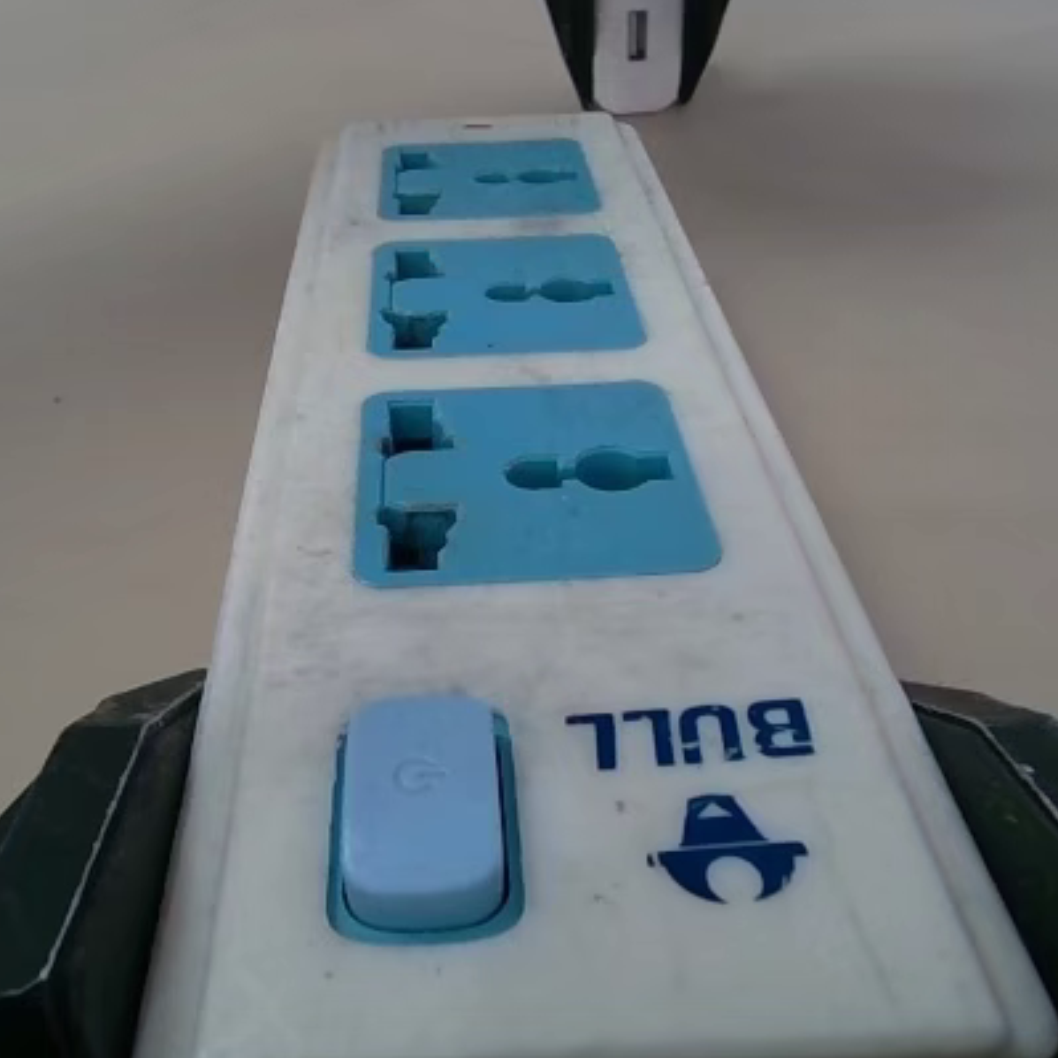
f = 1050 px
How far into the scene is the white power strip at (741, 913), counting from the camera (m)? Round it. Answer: I'd say 0.07m.
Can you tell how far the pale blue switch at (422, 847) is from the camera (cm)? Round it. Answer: The pale blue switch at (422, 847) sits about 7cm away.
